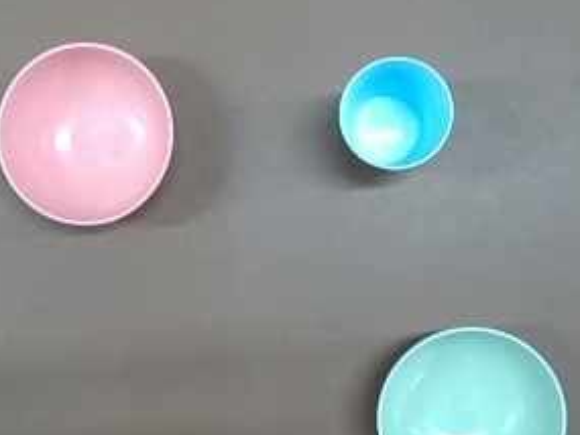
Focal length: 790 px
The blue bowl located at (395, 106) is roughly 8.2 centimetres across.
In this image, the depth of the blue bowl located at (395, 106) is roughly 60.9 centimetres.
